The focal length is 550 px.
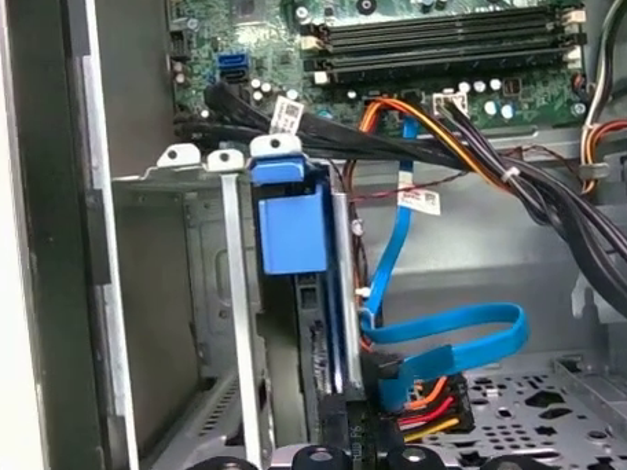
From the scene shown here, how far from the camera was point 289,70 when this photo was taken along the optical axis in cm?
32.4

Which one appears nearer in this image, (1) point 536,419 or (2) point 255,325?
(2) point 255,325

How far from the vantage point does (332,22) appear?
12.64 inches

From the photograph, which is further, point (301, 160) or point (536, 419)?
point (536, 419)

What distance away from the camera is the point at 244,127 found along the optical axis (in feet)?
0.896

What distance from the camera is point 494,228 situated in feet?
1.117

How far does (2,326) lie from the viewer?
0.367 metres

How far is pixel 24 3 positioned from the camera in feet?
0.568

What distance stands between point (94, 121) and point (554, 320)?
0.289m

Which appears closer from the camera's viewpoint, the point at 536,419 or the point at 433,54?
the point at 536,419

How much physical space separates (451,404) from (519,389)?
0.140m

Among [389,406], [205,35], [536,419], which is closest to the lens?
[389,406]

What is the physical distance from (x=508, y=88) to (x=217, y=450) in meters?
0.245

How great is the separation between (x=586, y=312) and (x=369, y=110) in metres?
0.156

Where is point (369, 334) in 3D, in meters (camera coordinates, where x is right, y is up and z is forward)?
(0.025, -0.045, 0.251)

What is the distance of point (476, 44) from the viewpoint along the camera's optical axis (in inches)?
12.21

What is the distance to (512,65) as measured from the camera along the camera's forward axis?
0.994 ft

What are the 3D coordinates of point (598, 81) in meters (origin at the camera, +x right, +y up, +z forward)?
(0.165, 0.089, 0.307)

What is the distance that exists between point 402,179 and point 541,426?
13.8cm

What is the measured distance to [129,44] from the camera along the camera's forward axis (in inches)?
9.99

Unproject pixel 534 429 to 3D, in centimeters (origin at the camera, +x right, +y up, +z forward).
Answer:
(10.5, -9.3, 26.1)

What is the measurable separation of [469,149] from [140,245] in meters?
0.166

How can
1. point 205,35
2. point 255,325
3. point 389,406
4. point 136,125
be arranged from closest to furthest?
point 389,406
point 255,325
point 136,125
point 205,35
